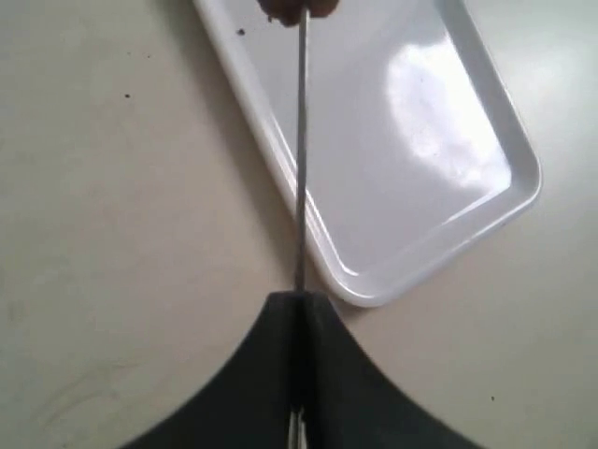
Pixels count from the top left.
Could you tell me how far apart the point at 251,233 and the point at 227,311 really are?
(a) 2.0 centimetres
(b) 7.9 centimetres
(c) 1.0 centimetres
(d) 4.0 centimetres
d
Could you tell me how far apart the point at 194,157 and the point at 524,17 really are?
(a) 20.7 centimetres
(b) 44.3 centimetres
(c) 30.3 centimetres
c
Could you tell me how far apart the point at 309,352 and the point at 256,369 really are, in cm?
1.7 centimetres
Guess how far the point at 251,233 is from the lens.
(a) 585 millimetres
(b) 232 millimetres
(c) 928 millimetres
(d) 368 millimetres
b
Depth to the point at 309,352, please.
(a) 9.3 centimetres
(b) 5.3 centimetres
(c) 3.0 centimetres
a
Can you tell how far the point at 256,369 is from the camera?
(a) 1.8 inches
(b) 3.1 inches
b
